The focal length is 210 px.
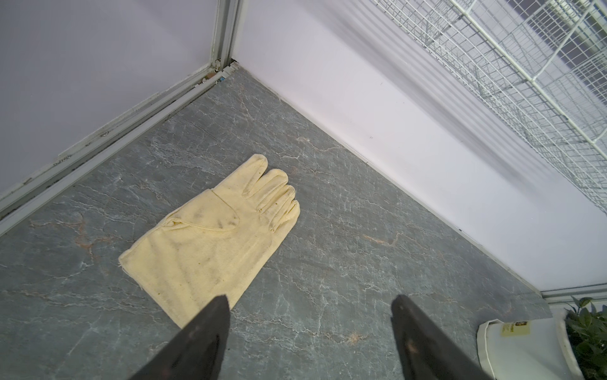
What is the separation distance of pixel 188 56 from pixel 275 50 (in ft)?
0.589

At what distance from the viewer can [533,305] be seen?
620 millimetres

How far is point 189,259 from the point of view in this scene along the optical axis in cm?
26.8

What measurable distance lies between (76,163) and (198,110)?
0.598 feet

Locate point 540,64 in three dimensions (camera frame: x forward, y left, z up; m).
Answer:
(0.363, -0.400, 0.197)

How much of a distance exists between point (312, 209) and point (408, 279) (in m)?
0.242

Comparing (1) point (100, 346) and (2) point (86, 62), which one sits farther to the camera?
(2) point (86, 62)

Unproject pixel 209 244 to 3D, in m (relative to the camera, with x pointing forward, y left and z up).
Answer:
(0.287, 0.130, -0.072)

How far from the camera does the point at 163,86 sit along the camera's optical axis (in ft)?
1.285

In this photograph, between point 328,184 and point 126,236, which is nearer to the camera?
point 126,236

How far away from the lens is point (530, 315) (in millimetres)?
587

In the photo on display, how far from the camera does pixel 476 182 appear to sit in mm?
538

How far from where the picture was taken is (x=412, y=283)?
0.436 m

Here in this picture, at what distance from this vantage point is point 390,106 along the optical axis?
1.585ft

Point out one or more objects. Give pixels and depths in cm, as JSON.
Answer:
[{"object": "white pot", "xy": [526, 349], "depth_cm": 37.5}, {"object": "cream glove", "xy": [210, 243], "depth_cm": 28.8}]

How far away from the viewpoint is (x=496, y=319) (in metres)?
0.474

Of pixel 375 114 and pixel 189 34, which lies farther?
pixel 375 114

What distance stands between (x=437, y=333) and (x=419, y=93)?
0.485m
